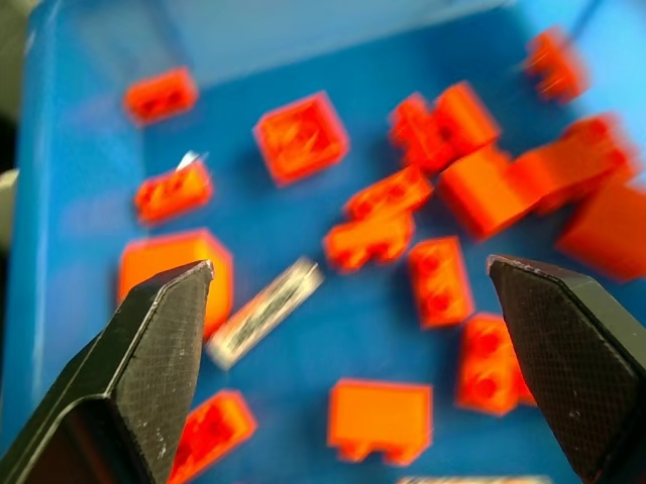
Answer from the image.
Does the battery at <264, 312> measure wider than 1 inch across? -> No
